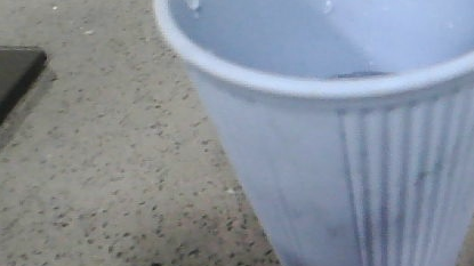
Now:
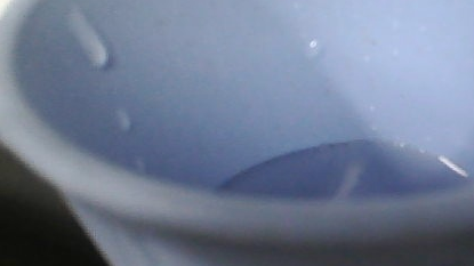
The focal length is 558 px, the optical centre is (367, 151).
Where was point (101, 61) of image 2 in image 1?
moved
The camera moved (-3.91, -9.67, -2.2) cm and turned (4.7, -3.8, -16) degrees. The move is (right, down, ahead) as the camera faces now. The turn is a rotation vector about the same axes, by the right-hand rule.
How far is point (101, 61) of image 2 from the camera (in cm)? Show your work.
Match in image 1: it moved, so can't triangulate
Depth: about 8.0 cm
